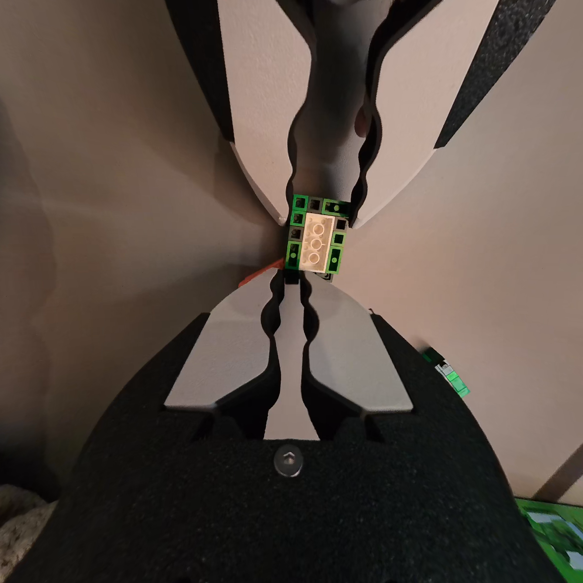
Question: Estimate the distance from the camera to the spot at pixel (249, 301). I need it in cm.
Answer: 10

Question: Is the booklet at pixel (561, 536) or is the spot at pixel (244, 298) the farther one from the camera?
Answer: booklet at pixel (561, 536)

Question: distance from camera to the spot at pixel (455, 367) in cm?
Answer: 22

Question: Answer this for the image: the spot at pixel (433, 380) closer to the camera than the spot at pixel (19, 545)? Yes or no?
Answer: yes

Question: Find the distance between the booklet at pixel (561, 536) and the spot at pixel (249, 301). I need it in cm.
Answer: 45

